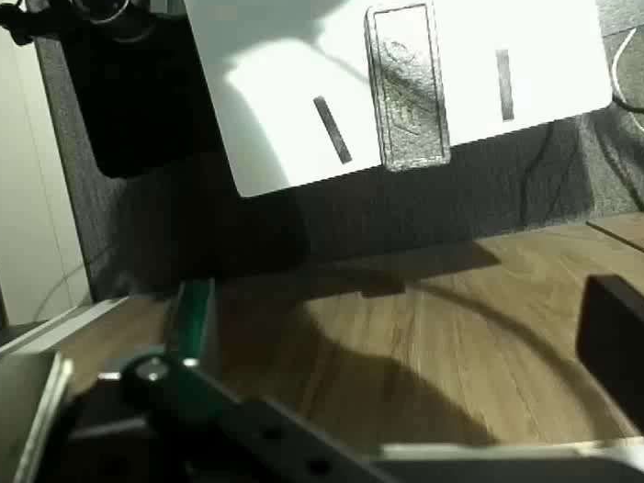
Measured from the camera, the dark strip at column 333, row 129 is 55.3 cm away.
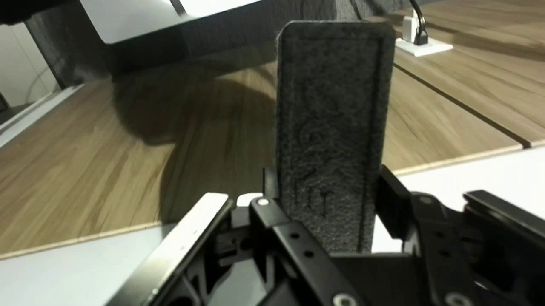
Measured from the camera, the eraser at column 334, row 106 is 14.6 cm away.
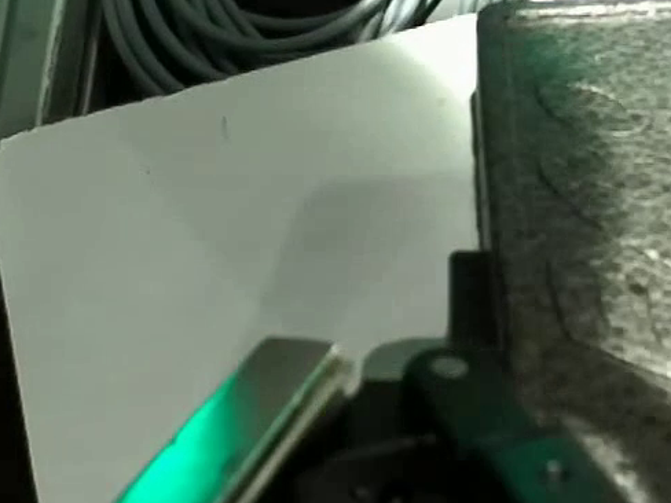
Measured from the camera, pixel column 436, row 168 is 28.1 cm away.
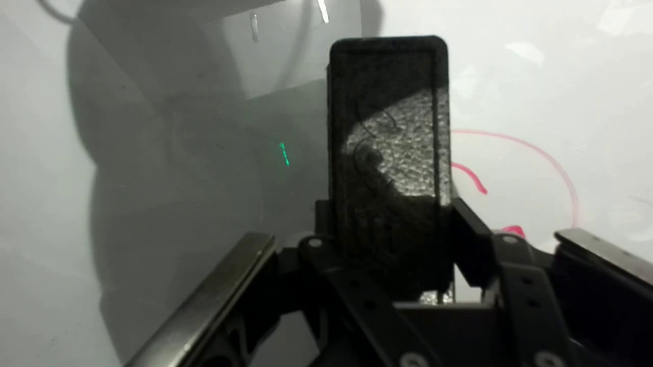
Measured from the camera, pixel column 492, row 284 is 11.1 cm away.
